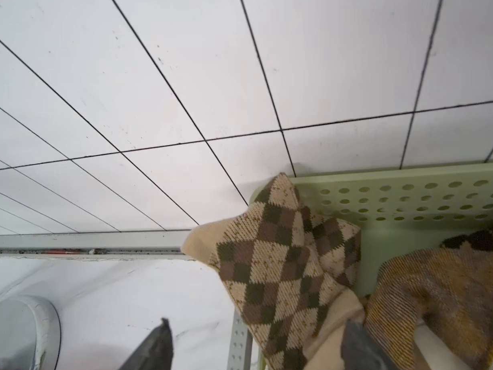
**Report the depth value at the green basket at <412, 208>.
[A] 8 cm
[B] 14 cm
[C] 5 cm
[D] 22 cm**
D

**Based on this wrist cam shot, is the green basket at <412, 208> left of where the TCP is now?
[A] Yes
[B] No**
B

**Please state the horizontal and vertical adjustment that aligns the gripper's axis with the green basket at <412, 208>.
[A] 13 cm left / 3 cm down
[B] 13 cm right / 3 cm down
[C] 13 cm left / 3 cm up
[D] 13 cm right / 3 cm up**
B

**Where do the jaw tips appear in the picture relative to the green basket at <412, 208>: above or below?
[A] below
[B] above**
A

